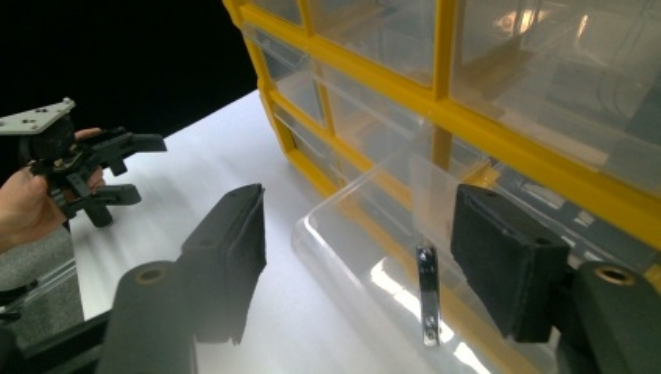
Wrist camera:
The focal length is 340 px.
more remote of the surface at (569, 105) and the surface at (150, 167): The surface at (150, 167)
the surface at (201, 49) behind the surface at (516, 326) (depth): 90.4 cm
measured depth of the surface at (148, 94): 94.5 cm
